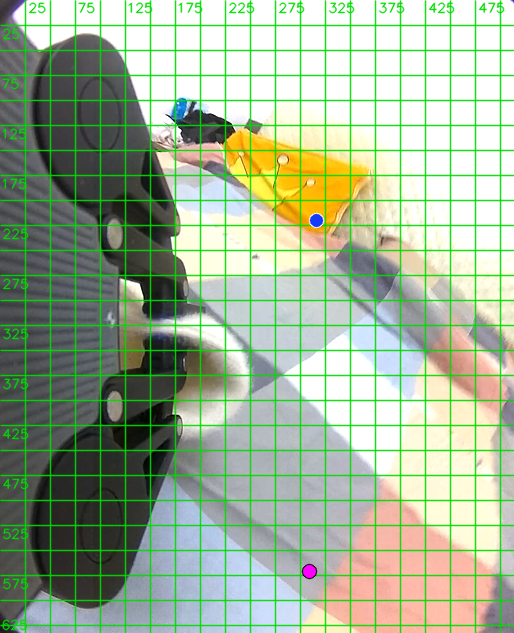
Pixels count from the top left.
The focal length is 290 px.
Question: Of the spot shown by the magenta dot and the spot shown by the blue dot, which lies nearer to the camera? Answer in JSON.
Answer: {"result": "spot shown by the magenta dot"}

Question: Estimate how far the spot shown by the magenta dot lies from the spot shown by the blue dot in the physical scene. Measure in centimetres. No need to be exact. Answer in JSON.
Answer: {"result_cm": 92}

